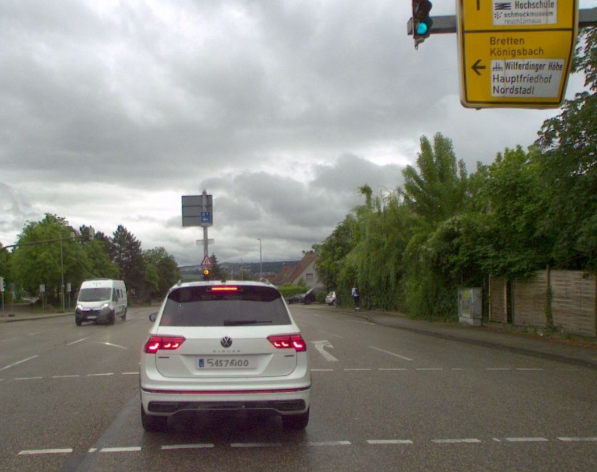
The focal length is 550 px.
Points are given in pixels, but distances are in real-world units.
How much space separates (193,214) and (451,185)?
17.1 metres

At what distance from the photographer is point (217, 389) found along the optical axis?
16.8 feet

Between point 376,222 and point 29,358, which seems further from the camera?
point 376,222

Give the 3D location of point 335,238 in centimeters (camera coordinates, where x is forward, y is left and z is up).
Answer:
(4960, -280, -35)

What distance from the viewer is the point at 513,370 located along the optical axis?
1095 cm

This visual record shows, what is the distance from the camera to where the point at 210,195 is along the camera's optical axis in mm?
35581

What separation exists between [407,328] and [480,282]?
10.3ft

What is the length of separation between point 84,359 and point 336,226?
38207mm

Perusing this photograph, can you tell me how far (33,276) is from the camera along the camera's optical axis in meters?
56.2

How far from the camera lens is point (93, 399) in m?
7.39

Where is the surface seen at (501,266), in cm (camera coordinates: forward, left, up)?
(1901, -629, -108)

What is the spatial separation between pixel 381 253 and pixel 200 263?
1103 cm

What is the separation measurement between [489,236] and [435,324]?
154 inches

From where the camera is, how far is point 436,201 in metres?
24.4

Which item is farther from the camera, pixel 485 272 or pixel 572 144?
pixel 485 272

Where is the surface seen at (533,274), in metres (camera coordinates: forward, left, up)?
(18.60, -7.11, -1.27)

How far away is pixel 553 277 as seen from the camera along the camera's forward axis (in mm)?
17699

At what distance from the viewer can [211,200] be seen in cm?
3563

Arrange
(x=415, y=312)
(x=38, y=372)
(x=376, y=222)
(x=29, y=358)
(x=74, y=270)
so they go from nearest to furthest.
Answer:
(x=38, y=372) → (x=29, y=358) → (x=415, y=312) → (x=376, y=222) → (x=74, y=270)

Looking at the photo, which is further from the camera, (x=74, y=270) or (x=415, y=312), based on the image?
(x=74, y=270)

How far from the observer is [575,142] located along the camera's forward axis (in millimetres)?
15484

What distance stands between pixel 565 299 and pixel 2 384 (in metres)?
15.2

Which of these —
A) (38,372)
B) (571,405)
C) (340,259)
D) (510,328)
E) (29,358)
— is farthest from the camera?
(340,259)
